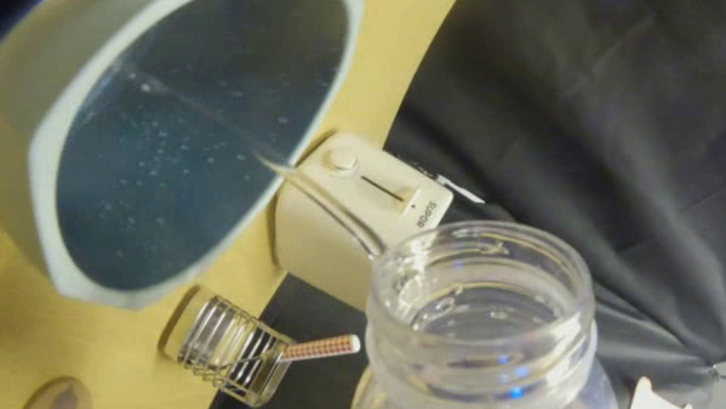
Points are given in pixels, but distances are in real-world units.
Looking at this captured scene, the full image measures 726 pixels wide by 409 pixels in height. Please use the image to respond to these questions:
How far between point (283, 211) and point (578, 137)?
0.71 m

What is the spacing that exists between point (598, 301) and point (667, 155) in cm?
52.8

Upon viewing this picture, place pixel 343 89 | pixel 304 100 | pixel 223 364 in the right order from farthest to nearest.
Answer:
pixel 343 89 → pixel 223 364 → pixel 304 100

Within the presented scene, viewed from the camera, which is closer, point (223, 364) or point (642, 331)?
point (223, 364)

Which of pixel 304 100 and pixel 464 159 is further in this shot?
pixel 464 159

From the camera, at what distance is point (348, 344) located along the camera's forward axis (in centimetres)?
28.2

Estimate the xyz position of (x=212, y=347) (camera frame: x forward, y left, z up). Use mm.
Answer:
(308, 137, -125)

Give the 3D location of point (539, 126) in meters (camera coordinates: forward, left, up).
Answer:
(0.855, -0.387, 0.226)

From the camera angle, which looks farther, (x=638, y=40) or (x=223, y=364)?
(x=638, y=40)

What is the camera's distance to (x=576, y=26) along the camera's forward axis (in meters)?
0.68

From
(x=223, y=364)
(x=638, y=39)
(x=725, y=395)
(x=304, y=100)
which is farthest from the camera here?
(x=725, y=395)

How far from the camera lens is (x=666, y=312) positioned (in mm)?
868

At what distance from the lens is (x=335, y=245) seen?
0.42m

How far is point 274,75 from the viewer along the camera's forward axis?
100mm

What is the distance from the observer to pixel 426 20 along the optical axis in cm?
46.5

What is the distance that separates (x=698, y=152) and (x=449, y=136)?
1.987 ft

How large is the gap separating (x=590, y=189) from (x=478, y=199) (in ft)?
1.01

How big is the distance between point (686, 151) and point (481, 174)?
51.7 cm

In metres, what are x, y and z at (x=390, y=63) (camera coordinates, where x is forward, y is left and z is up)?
(0.487, -0.020, 0.209)

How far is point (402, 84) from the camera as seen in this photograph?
61.8cm

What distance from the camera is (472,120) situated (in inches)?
37.14

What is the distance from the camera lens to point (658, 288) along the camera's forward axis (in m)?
0.86

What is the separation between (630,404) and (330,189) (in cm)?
101.0
